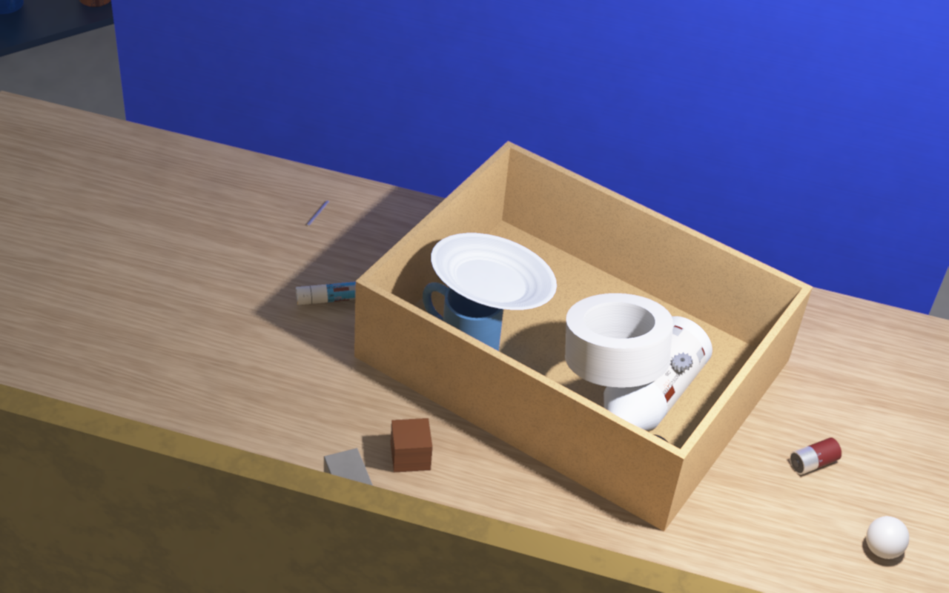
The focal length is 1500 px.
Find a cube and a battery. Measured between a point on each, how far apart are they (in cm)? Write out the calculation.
Cube: at (411, 445), depth ≈ 155.4 cm
Battery: at (815, 455), depth ≈ 160.1 cm
Gap in the image plane ≈ 43.1 cm
Depth gap = 160.1 − 155.4 = 4.7 cm
Straight-line distance = √(gap in the image plane² + depth gap²) = √(43.1² + 4.7²) = 43.4 cm
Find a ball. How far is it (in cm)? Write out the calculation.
Location: (887, 537)
Edges: (872, 522), (903, 552)
Span in the image = √((903 − 872)² + (552 − 522)²) = 43 px
Real span ≈ 4.2 cm
Depth = focal length × real span ÷ span in the image = 1500 × 4.2 ÷ 43 = 146.5 cm
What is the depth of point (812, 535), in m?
1.557
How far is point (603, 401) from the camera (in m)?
1.663
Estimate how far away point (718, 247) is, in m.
1.680
